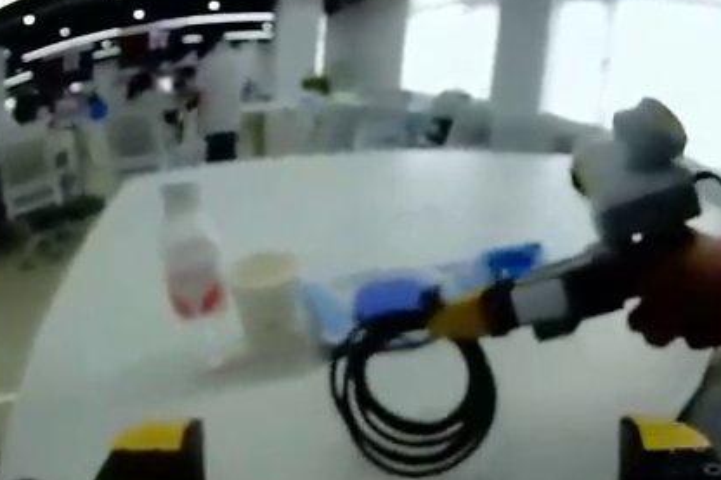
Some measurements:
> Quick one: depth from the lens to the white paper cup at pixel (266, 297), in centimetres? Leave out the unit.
29.7
